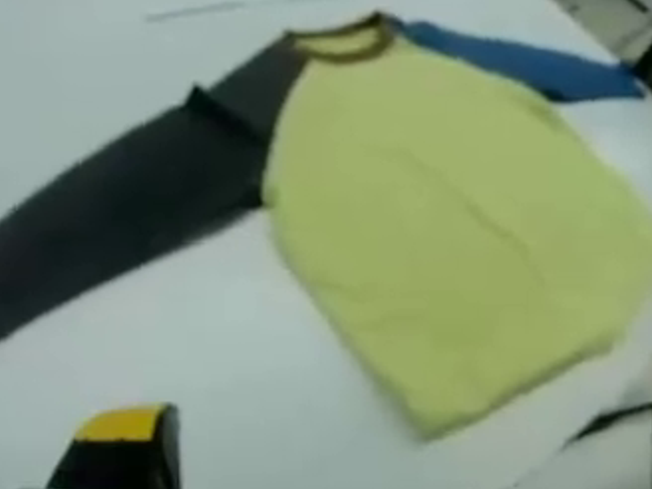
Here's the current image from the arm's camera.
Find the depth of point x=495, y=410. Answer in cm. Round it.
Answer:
25 cm
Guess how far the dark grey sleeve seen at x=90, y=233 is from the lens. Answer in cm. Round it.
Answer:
28 cm
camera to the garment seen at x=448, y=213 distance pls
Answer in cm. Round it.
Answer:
33 cm
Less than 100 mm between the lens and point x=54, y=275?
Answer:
no
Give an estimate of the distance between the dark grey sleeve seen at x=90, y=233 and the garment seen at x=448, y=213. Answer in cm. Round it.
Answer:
28 cm
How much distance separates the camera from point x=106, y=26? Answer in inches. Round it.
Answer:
16 in
